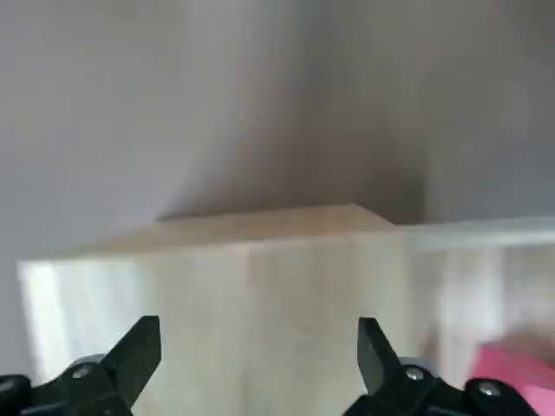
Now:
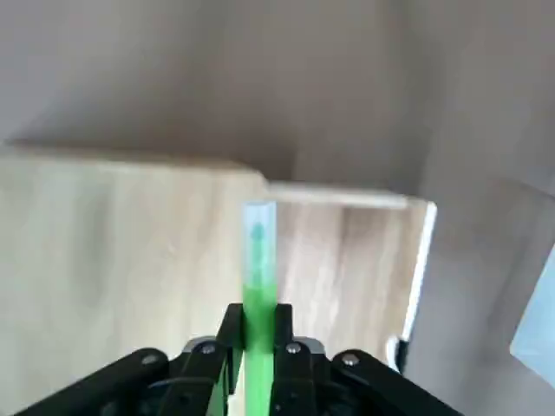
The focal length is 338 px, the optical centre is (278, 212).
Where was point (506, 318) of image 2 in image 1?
out of view
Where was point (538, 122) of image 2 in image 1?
out of view
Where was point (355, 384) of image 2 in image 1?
on the gripper
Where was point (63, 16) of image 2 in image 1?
[201, 115]
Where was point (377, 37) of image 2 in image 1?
[517, 44]
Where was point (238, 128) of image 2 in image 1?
[368, 180]
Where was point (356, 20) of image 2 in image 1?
[486, 34]
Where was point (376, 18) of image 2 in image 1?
[512, 24]
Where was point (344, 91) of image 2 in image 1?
[484, 115]
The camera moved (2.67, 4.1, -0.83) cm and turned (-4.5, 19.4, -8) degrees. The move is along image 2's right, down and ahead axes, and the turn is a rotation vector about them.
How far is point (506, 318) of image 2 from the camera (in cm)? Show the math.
Match in image 1: out of view, so can't triangulate
Depth by eye ≈ 57.4 cm
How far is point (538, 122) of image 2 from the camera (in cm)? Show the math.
Match in image 1: out of view, so can't triangulate
Depth by eye ≈ 52.1 cm
